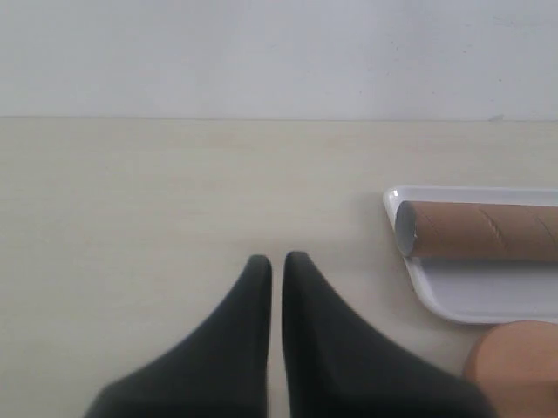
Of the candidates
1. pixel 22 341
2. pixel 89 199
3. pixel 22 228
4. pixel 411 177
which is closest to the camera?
pixel 22 341

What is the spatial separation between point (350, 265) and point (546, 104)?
489mm

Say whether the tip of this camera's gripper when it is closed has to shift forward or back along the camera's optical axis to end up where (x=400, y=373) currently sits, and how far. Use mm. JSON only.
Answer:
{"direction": "back", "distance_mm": 59}

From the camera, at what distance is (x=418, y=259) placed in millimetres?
402

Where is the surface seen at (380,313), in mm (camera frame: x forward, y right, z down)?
(352, 84, 101)

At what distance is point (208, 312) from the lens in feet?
1.151

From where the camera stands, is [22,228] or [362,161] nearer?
[22,228]

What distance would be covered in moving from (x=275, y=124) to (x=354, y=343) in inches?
24.07

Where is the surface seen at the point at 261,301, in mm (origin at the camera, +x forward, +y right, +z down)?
(88, -3, 23)

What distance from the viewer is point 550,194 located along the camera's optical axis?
0.498 m

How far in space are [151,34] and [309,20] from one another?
8.81 inches

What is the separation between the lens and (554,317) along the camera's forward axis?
348 mm

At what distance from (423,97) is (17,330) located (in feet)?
1.953

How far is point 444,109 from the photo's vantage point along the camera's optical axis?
677mm

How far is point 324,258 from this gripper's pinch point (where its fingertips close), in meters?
0.293

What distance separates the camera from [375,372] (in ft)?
0.201

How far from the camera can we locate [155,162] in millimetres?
562

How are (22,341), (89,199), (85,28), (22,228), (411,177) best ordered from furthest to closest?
(85,28) > (411,177) > (89,199) > (22,228) > (22,341)

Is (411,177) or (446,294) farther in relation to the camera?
(411,177)

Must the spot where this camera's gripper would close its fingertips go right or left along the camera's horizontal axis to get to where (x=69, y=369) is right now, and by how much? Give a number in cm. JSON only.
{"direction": "left", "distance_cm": 14.8}

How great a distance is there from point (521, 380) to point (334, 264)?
0.168 meters

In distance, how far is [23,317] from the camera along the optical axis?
1.129ft

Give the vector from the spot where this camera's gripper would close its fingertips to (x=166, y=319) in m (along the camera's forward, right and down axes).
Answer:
(0.224, -0.090, 0.072)

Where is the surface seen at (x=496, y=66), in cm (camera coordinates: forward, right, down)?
(64.1, 32.4, -18.2)

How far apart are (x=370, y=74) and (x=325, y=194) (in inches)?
9.60

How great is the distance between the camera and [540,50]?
24.78 inches
